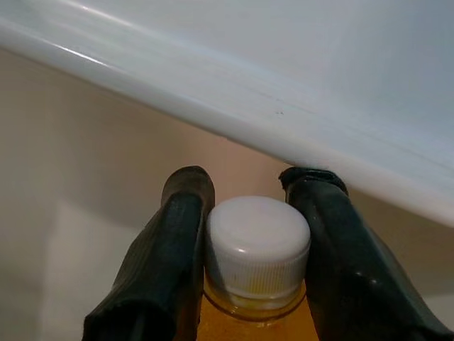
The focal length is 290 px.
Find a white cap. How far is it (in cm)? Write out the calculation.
Pixel: (257, 243)
Opposite edges: (252, 308), (261, 197)
Size in the image = √((261 - 252)² + (308 - 197)²) = 111 px
True size ≈ 2.8 cm
Depth = focal length · true size / size in the image = 290 · 2.8 / 111 = 7.3 cm
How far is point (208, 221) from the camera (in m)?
0.067
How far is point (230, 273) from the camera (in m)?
0.069
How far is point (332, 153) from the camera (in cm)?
8.3
